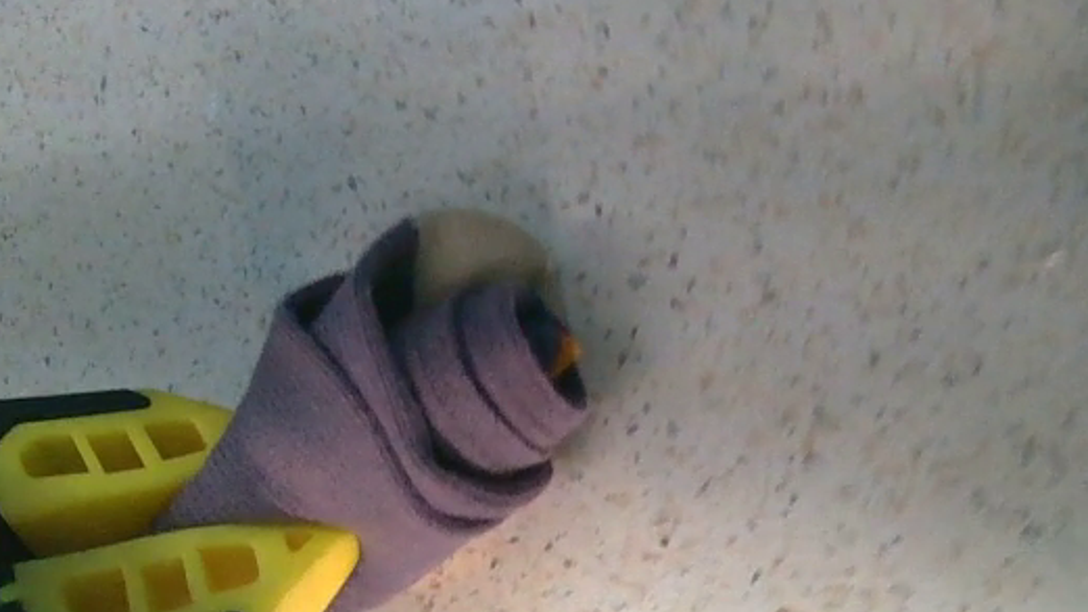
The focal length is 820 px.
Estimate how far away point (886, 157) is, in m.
0.170
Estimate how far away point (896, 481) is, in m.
0.165
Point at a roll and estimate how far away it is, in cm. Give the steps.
Pixel: (418, 408)
Edge pixels: (267, 336), (535, 494)
Size in pixels = √((535 - 267)² + (494 - 336)²) = 311 px
True size ≈ 6.4 cm
Distance = focal length × true size / size in pixels = 820 × 6.4 / 311 = 16.9 cm
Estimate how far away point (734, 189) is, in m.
0.185
